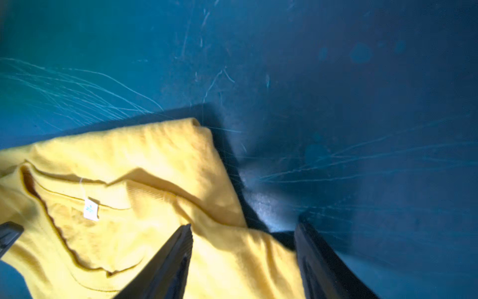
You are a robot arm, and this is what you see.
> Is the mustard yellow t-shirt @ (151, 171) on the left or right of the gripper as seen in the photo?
Confirmed: left.
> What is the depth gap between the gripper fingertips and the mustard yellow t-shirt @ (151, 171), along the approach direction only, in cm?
2.5 centimeters.
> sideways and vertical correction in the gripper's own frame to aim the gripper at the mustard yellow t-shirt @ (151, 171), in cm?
Move 5.5 centimeters to the left and 2.6 centimeters up.
